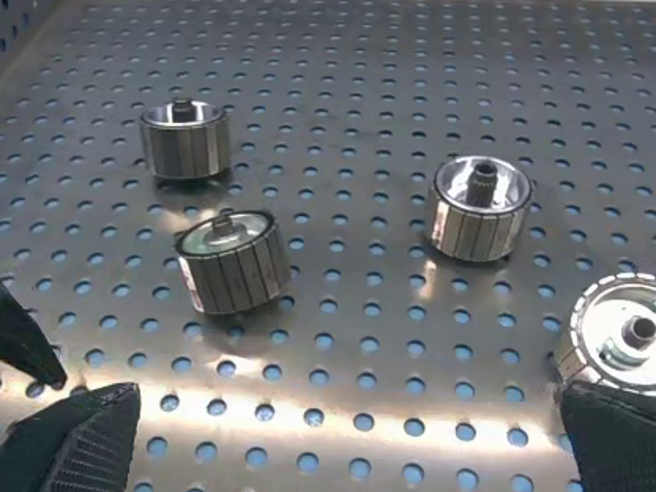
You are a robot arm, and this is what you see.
Which of these is closer to the viewer: the metal roller at (x=185, y=134) or the ribbed silver roller at (x=234, y=265)?
=> The ribbed silver roller.
What does the ribbed silver roller at (x=234, y=265) measure across, in millimetres?
=> Roughly 37 mm.
Can you estimate how wide the metal roller at (x=185, y=134) actually is, in millimetres?
=> Roughly 38 mm.
